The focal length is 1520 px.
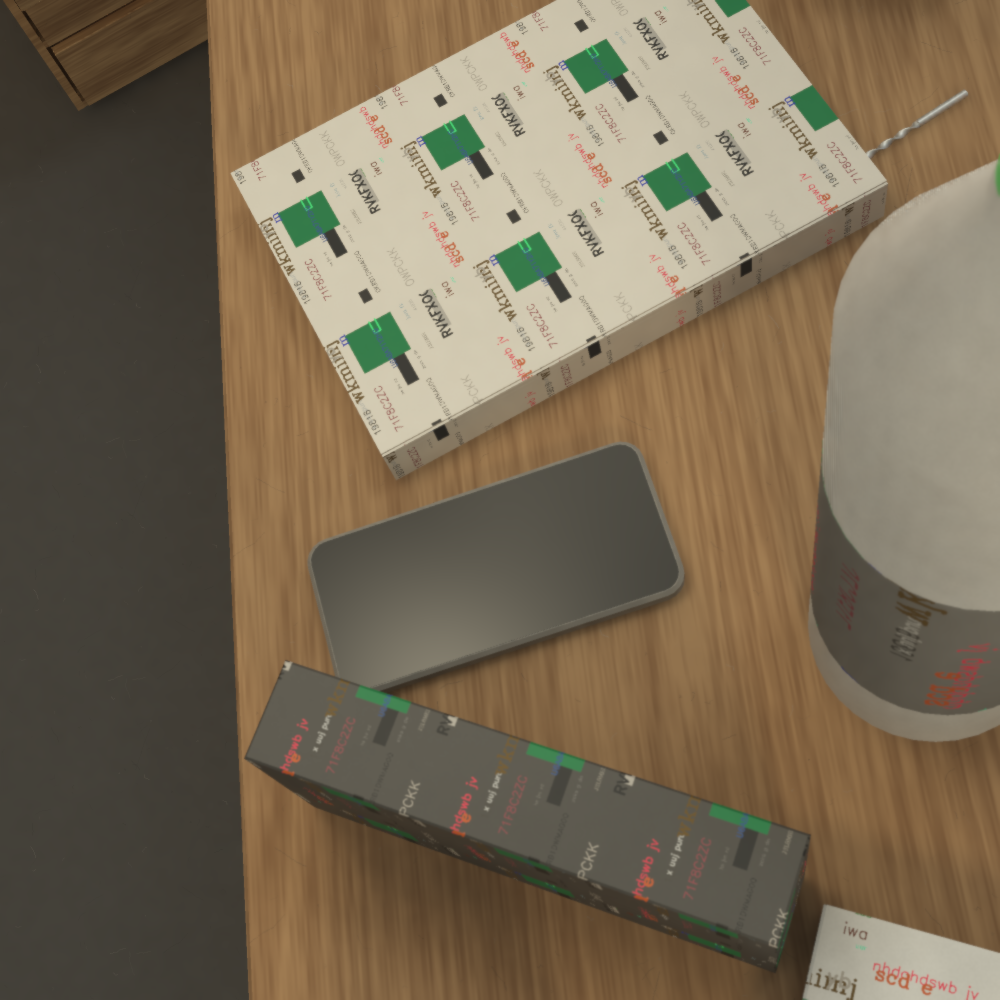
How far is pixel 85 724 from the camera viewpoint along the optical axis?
141.7 centimetres

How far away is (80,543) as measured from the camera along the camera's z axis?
1.49m

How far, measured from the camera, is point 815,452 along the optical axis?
1.967 feet

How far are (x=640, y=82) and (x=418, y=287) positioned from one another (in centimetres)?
13.2

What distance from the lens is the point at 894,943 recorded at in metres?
0.50

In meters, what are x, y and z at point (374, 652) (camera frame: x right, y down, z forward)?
(-0.049, 0.059, 0.589)

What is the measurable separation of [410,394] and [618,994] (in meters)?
0.24

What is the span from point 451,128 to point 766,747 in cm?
29.5

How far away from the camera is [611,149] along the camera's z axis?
2.094 feet

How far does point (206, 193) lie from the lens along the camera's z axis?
5.327 ft

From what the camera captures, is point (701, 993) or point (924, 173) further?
point (924, 173)

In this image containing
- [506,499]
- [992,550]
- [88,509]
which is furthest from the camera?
[88,509]

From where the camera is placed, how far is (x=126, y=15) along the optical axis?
1.60m

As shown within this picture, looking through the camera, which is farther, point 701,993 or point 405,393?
point 405,393

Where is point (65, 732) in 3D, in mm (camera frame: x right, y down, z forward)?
(-406, 217, 1418)

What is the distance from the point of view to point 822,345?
61.6cm

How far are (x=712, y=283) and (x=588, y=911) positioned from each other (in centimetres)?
25.0

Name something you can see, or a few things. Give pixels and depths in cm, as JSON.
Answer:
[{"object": "phone", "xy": [495, 569], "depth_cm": 59.4}, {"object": "box", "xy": [535, 814], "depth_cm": 47.6}]
